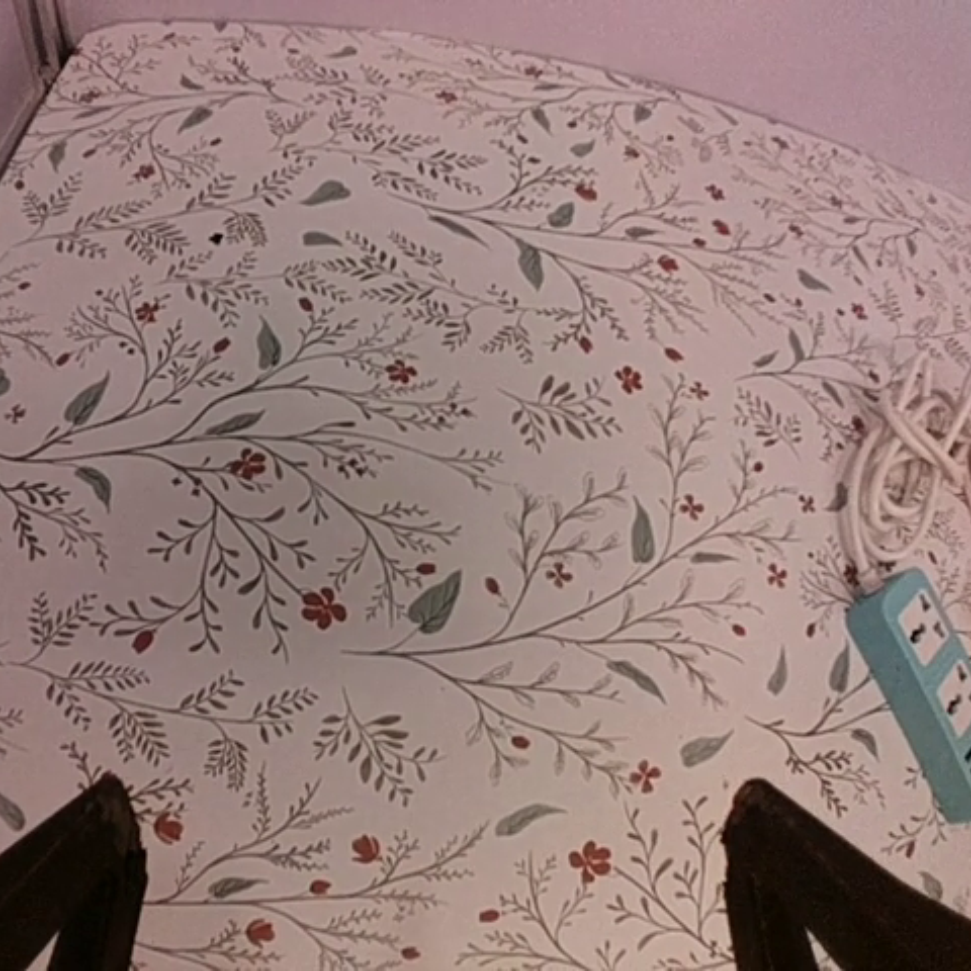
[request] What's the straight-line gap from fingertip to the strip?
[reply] Distance from the fingertips to the strip: 34.4 centimeters.
